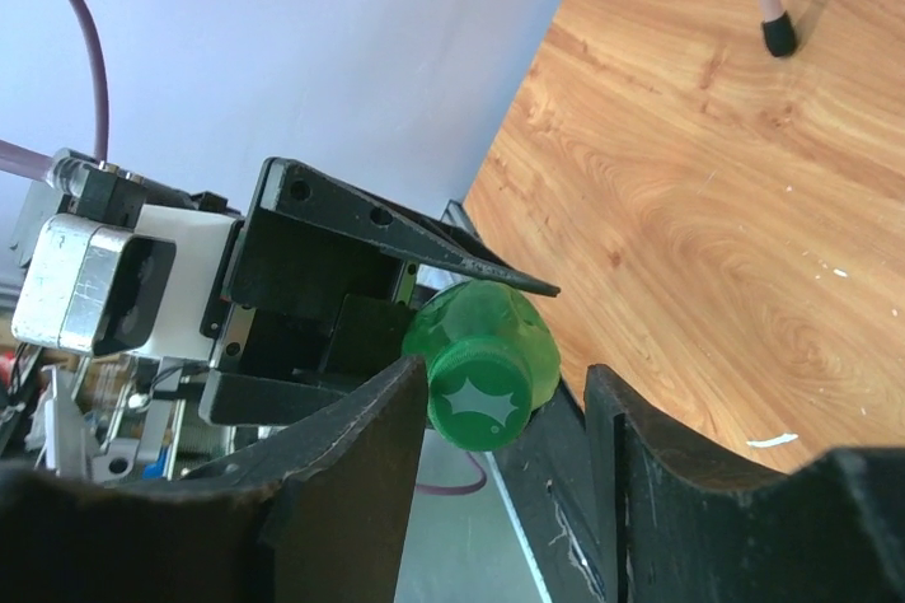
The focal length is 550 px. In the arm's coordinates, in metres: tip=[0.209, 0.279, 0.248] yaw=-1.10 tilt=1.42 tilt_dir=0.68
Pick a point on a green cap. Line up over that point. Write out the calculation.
Green cap: pixel (481, 378)
Spot straight below the gripper: (507, 368)
Error right in the image: about -0.005 m
Error up in the image: about -0.003 m
Image right, in the arm's axes = (cos(yaw), sin(yaw)) = (cos(-1.10), sin(-1.10)) = (0.454, -0.891)
Image up, in the arm's axes = (-sin(yaw), cos(yaw)) = (0.891, 0.454)
Move = error right * image right + error up * image up = -0.005 * (0.454, -0.891) + (-0.003) * (0.891, 0.454) = (-0.005, 0.003) m
Goal = tip + move = (0.209, 0.279) + (-0.005, 0.003) = (0.204, 0.282) m
Length of the move = sqrt((-0.005)^2 + 0.003^2) = 0.006 m
Lined up to begin with (within 0.02 m)? 0.006 < 0.02, so yes
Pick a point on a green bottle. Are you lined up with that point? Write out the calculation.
Green bottle: pixel (481, 336)
Spot straight below the gripper: (507, 368)
Error right in the image: about -0.014 m
Error up in the image: about 0.014 m
Image right, in the arm's axes = (cos(yaw), sin(yaw)) = (cos(-1.10), sin(-1.10)) = (0.454, -0.891)
Image up, in the arm's axes = (-sin(yaw), cos(yaw)) = (0.891, 0.454)
Move = error right * image right + error up * image up = -0.014 * (0.454, -0.891) + 0.014 * (0.891, 0.454) = (0.006, 0.019) m
Goal = tip + move = (0.209, 0.279) + (0.006, 0.019) = (0.215, 0.298) m
Length of the move = sqrt(0.006^2 + 0.019^2) = 0.01992 m
Lined up (within 0.02 m)? 0.01992 < 0.02, so yes
